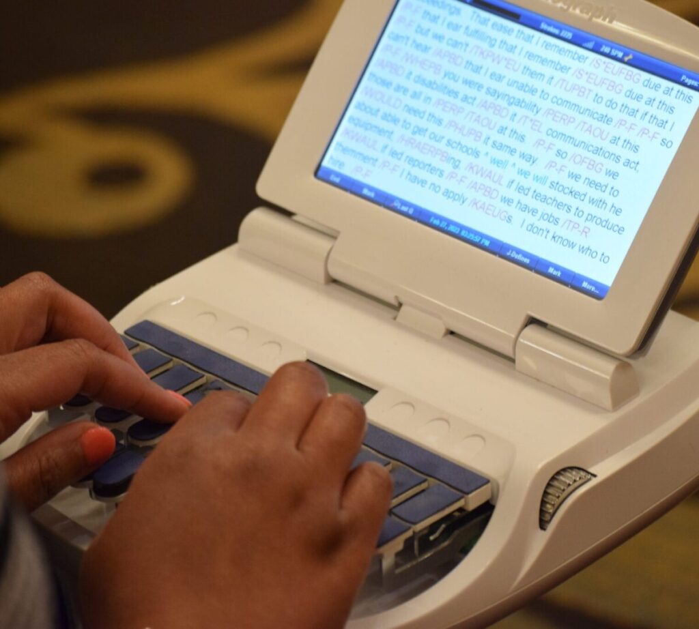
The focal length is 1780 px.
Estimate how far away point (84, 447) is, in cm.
77.8
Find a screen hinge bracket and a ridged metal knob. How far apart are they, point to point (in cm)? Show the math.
Screen hinge bracket: pixel (575, 368), depth: about 85.5 cm
Ridged metal knob: pixel (560, 492), depth: about 81.4 cm
Difference across the image: about 5.7 cm
Depth difference = 85.5 - 81.4 = 4.1 cm
Total distance = sqrt(difference across the image^2 + depth difference^2) = sqrt(5.7^2 + 4.1^2) = 7.0 cm
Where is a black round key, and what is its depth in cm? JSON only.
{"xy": [116, 474], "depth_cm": 79.0}
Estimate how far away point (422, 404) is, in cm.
85.3
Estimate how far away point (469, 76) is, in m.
0.898
